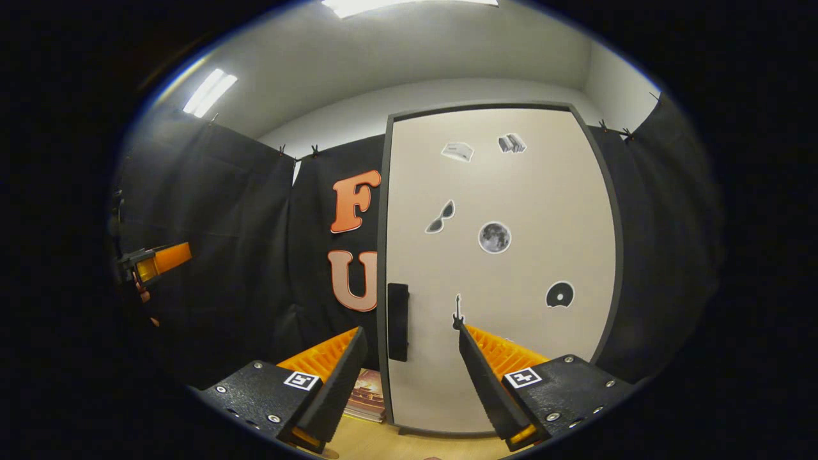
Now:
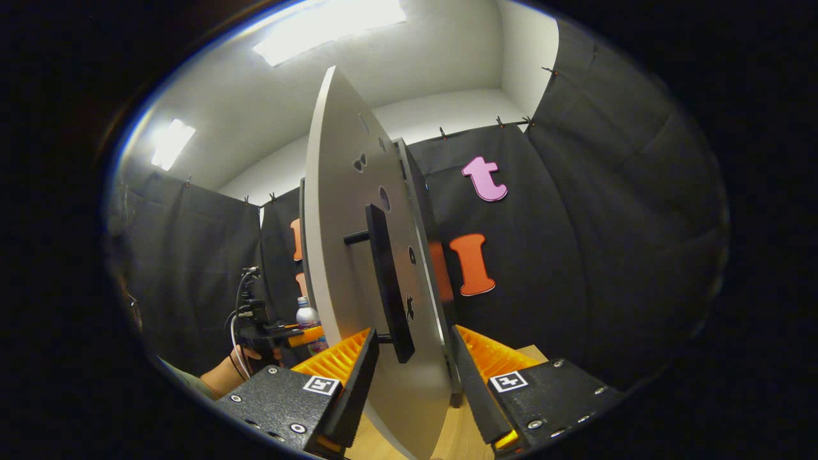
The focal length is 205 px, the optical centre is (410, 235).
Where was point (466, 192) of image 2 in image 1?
hidden
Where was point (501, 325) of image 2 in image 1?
hidden
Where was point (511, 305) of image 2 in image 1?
hidden
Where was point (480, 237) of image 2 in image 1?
hidden
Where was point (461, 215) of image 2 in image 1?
hidden
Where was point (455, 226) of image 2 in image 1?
hidden
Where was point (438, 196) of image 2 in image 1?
hidden
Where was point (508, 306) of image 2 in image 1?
hidden
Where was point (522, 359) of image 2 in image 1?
on the gripper
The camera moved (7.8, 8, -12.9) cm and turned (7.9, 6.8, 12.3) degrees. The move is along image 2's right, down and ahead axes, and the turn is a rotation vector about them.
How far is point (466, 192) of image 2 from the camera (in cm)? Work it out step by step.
Same point in image 1: hidden, so can't triangulate
Depth ~ 92.9 cm
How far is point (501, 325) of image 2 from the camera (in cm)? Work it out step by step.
Same point in image 1: hidden, so can't triangulate
Depth ~ 78.1 cm
